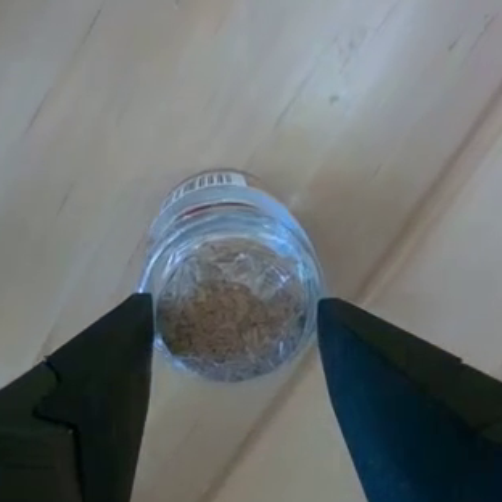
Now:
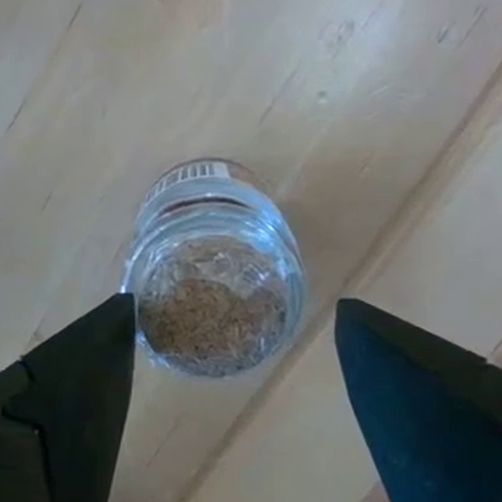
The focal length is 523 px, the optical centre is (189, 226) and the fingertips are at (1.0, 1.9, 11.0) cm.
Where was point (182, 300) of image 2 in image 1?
[201, 302]
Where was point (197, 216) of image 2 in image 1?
[216, 218]
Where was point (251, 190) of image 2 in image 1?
[267, 197]
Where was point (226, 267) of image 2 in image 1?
[247, 268]
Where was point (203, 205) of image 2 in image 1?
[222, 208]
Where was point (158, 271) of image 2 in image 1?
[178, 271]
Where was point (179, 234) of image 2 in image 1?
[198, 236]
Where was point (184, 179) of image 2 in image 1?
[201, 186]
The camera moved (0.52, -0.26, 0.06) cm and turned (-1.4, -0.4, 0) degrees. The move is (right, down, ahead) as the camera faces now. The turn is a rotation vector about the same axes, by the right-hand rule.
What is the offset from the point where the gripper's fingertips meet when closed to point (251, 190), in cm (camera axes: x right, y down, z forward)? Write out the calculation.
In image 1: (267, 197)
Lens distortion: small
Without the rotation = (267, 197) rotated by (1.4, 0.4, 0) degrees = (271, 184)
Shift in x = 271 - 251 = 20 px
Pixels from centre = 271 - 189 = 82 px
Depth = (focal length · move right - pixels from centre · move ahead) / shift = (523 · 0.52 - 82 · 0.06) / 20 = (271.96 - 4.92) / 20 = 267.04 / 20 = 13.4 cm
Right of the camera = (x - centre x) · depth / focal length = (251 - 189) · 13.4 / 523 = 1.6 cm
Down from the camera = (y - centre y) · depth / focal length = (190 - 226) · 13.4 / 523 = -0.9 cm
Offset = (right, down, depth) - fingertips = (1.6, -0.9, 13.4) - (1.0, 1.9, 11.0) = (0.6, -2.8, 2.4) cm
If I closed now, would that point be between the fingertips? no
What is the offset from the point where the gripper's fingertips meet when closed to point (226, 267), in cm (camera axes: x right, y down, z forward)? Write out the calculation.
In image 1: (247, 268)
Lens distortion: small
Without the rotation = (247, 268) rotated by (1.4, 0.4, 0) degrees = (251, 255)
Shift in x = 251 - 226 = 25 px
Pixels from centre = 251 - 189 = 62 px
Depth = (focal length · move right - pixels from centre · move ahead) / shift = (523 · 0.52 - 62 · 0.06) / 25 = (271.96 - 3.72) / 25 = 268.24 / 25 = 10.7 cm
Right of the camera = (x - centre x) · depth / focal length = (226 - 189) · 10.7 / 523 = 0.8 cm
Down from the camera = (y - centre y) · depth / focal length = (267 - 226) · 10.7 / 523 = 0.8 cm
Offset = (right, down, depth) - fingertips = (0.8, 0.8, 10.7) - (1.0, 1.9, 11.0) = (-0.2, -1.1, -0.3) cm
If I closed now, would that point be between the fingertips? maybe
